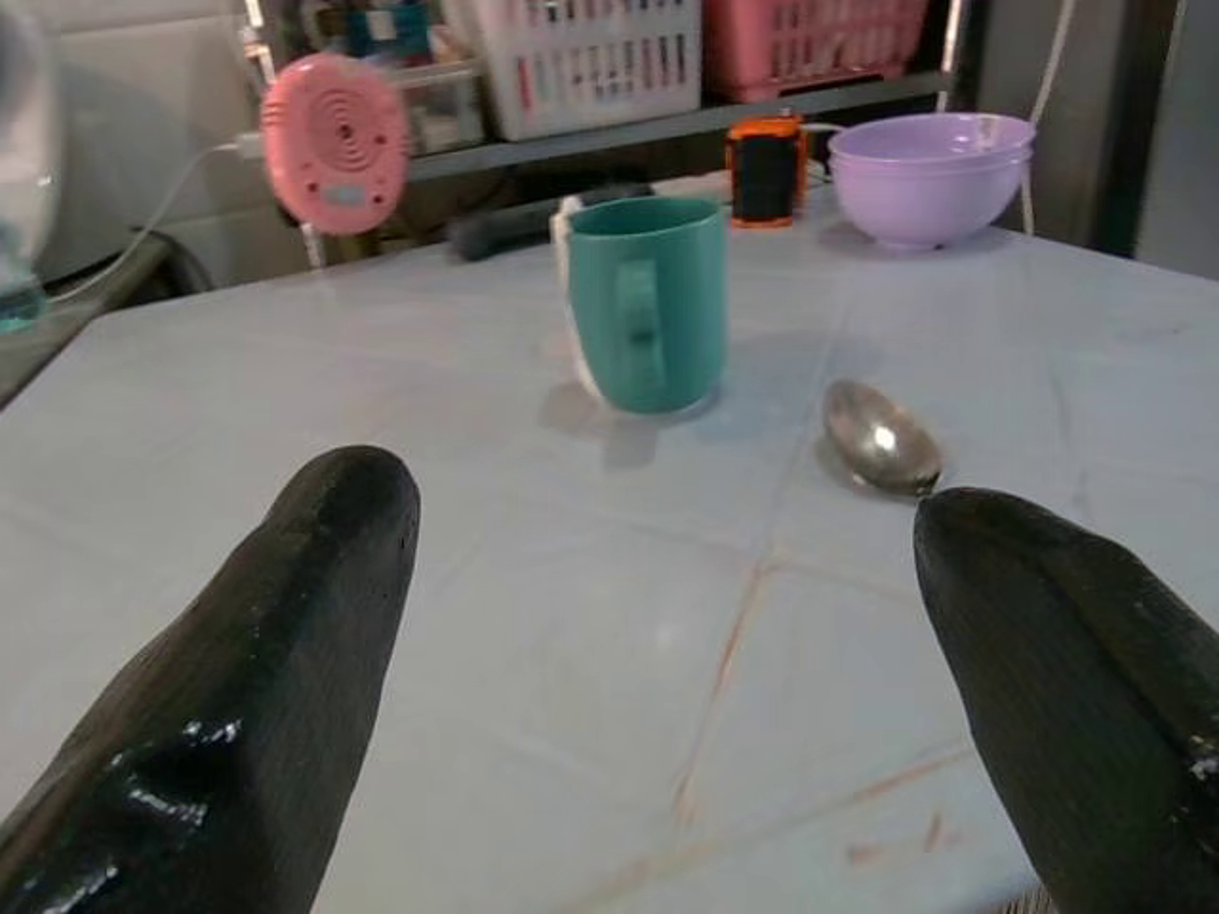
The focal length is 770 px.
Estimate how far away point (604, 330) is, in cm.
35.1
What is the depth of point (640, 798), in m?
0.200
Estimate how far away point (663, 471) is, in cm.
34.3
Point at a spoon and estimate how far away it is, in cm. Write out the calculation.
Location: (886, 448)
Edges: (853, 472), (902, 411)
Span in pixels = sqrt((902 - 853)**2 + (472 - 411)**2) = 78 px
True span ~ 3.2 cm
Distance from the camera = focal length * true span / span in pixels = 770 * 3.2 / 78 = 31.6 cm
